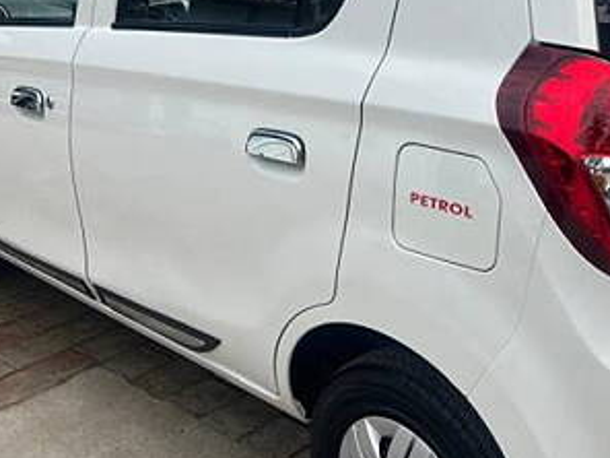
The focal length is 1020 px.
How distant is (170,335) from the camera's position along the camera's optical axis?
2826mm

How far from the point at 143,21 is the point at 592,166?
4.56 feet

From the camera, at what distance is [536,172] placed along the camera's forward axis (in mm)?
1729

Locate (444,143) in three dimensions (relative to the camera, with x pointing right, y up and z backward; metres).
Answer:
(0.26, 0.16, -1.87)

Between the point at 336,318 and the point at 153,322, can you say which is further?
the point at 153,322

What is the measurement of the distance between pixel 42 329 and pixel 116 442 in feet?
2.99

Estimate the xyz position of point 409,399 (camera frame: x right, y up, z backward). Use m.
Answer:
(0.21, -0.34, -2.06)

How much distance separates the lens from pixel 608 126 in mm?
1705

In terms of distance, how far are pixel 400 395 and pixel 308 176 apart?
493 millimetres

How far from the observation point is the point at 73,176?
2.97 metres

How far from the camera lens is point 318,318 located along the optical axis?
87.8 inches

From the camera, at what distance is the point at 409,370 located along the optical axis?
6.77ft

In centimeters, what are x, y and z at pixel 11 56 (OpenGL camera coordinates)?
(-85, 51, -312)

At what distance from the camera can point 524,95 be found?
175cm

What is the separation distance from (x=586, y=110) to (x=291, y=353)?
3.20ft

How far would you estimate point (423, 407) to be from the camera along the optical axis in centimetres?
203

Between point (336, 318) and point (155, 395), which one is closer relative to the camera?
point (336, 318)

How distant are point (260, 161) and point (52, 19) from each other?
1.04 meters

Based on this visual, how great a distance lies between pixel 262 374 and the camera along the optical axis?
251 centimetres

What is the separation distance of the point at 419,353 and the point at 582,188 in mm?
493
